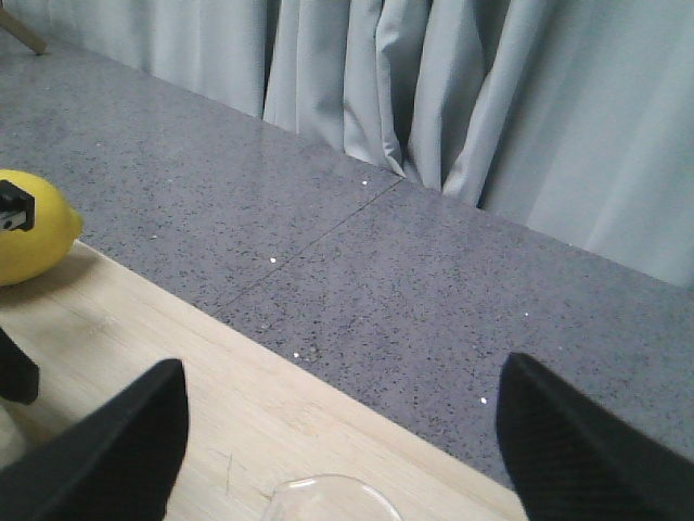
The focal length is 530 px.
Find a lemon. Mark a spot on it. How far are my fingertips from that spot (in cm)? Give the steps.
Where the fingertips would meet: at (354, 393), depth: about 11.7 cm
Lemon: at (29, 252), depth: about 29.7 cm
Forward = object depth - fingertip depth = 29.7 - 11.7 = 18.0 cm
Right of the fingertips: about -17.8 cm
Down from the fingertips: about -3.0 cm
Total distance = sqrt(forward^2 + right^2 + down^2) = sqrt(18.0^2 + (-17.8)^2 + (-3.0)^2) = 25.5 cm
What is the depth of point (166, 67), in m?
0.712
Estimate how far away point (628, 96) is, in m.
0.473
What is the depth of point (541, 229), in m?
0.565
